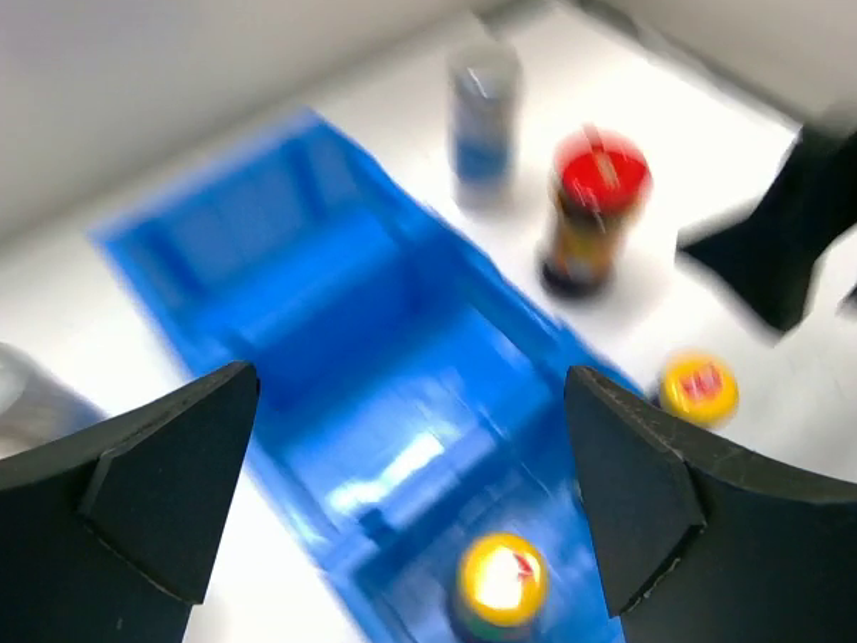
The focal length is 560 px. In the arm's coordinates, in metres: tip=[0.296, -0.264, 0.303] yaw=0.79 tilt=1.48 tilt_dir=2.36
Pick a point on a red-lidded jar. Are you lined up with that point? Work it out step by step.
Red-lidded jar: pixel (601, 184)
Spot straight below the gripper: (428, 568)
Gap right in the image ≈ 0.123 m
Gap up in the image ≈ 0.229 m
Image right, in the arm's axes = (cos(yaw), sin(yaw)) = (cos(0.79), sin(0.79)) = (0.704, 0.710)
Image up, in the arm's axes = (-sin(yaw), cos(yaw)) = (-0.710, 0.704)
Move = gap right × image right + gap up × image up = 0.123 × (0.704, 0.710) + 0.229 × (-0.710, 0.704) = (-0.076, 0.249) m
Target = tip + move = (0.296, -0.264) + (-0.076, 0.249) = (0.220, -0.015) m
Distance to move = √((-0.076)² + 0.249²) = 0.260 m
Lined up (within 0.02 m)? 0.260 ≥ 0.02, so no
